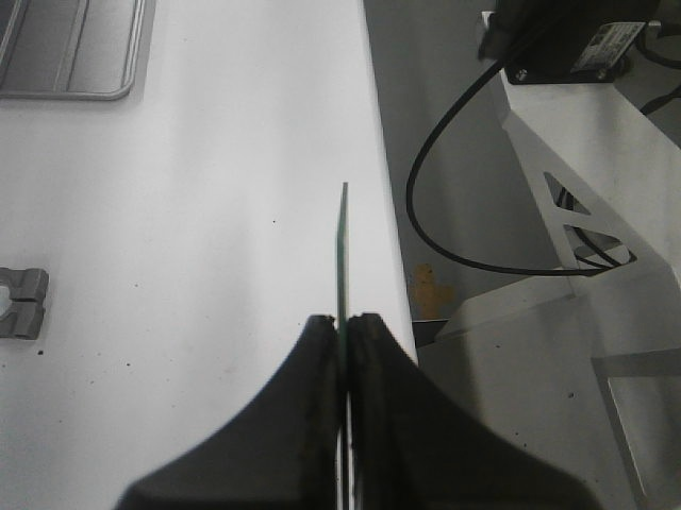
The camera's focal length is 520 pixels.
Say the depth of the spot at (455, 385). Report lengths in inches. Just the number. 30.4
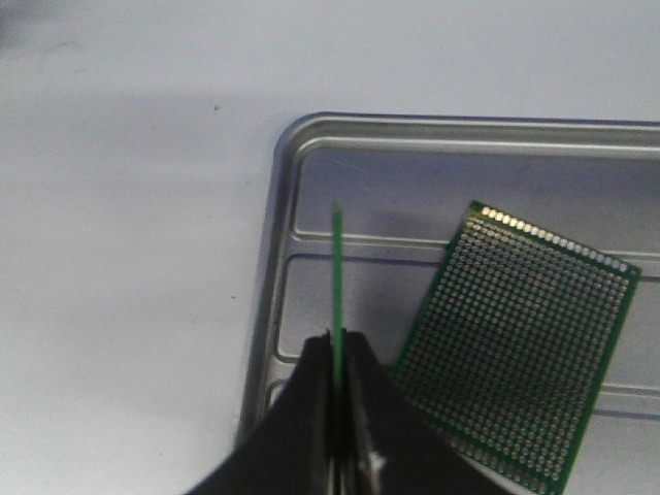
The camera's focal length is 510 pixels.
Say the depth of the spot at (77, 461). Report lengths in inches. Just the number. 6.7
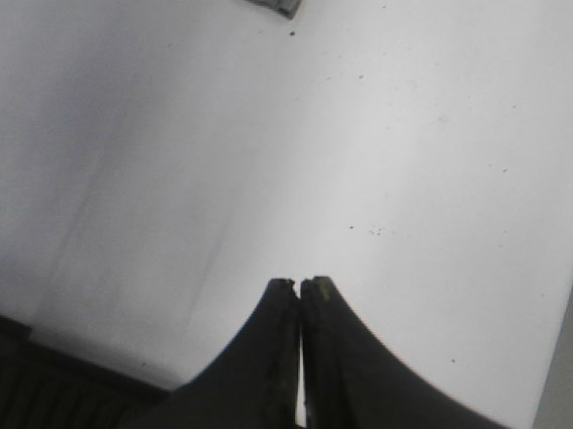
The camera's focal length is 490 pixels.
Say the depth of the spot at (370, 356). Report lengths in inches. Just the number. 3.3
